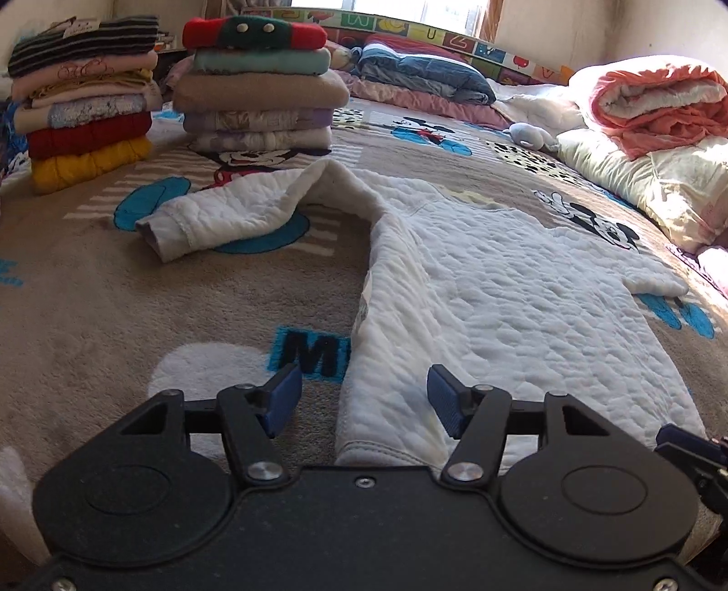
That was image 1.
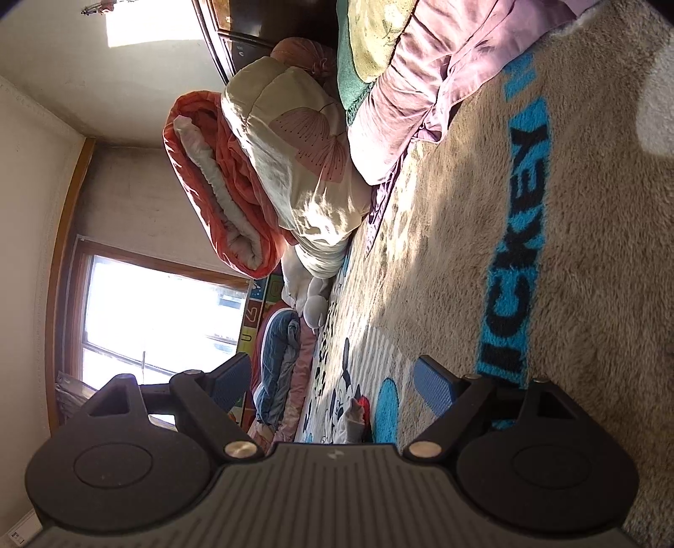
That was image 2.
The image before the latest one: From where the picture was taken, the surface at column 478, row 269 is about 25.7 cm away.
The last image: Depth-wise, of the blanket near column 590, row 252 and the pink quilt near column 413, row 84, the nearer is the blanket.
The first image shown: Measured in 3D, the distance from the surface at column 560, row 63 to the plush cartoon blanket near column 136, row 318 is 205.0 cm.
